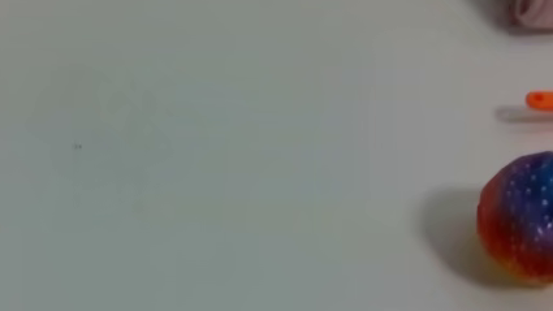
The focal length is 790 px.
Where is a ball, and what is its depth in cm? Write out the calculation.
Pixel: (538, 216)
Edges: (534, 154), (534, 281)
Size in pixels = 281 − 154 = 127 px
Real size ≈ 6.7 cm
Depth = focal length × real size / size in pixels = 790 × 6.7 / 127 = 41.7 cm
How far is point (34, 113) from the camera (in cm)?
50.6
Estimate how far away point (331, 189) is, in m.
0.473
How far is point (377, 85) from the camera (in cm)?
52.8
